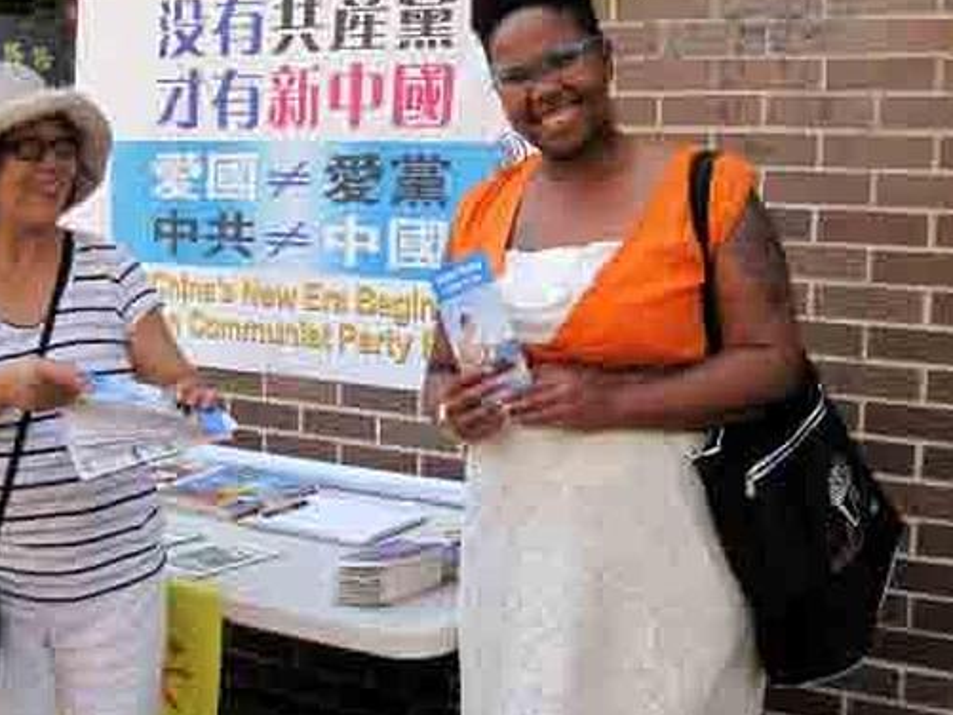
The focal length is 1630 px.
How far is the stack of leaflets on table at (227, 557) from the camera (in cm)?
333.8
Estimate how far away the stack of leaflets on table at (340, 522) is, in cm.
358.8
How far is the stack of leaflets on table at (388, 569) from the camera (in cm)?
305.5
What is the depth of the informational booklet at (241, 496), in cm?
381.8
